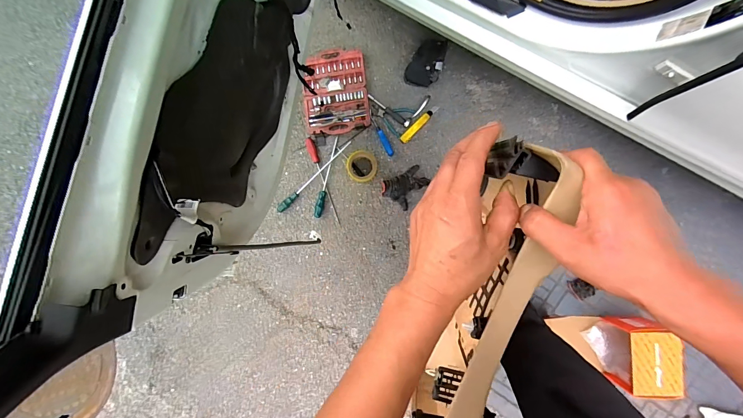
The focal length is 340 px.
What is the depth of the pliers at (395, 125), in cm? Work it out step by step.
Edges: (371, 110), (415, 110)
Real span across the view ≈ 16.2 cm
Apparent span = 415 - 371 = 44 px
Distance from the camera = focal length × real span / apparent span = 340 × 16.2 / 44 = 125.2 cm
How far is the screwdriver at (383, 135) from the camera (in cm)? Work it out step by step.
Edges: (372, 115), (392, 156)
Real span across the view ≈ 16.5 cm
Apparent span = √((392 - 372)² + (156 - 115)²) = 46 px
Distance from the camera = focal length × real span / apparent span = 340 × 16.5 / 46 = 122.0 cm
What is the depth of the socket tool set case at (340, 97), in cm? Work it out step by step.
Edges: (337, 49), (337, 135)
Real span across the view ≈ 32.1 cm
Apparent span = 135 - 49 = 86 px
Distance from the camera = focal length × real span / apparent span = 340 × 32.1 / 86 = 126.9 cm
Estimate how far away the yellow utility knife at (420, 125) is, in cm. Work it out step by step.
Edges: (436, 106), (401, 142)
Real span across the view ≈ 18.1 cm
Apparent span = √((436 - 401)² + (142 - 106)²) = 50 px
Distance from the camera = focal length × real span / apparent span = 340 × 18.1 / 50 = 123.1 cm
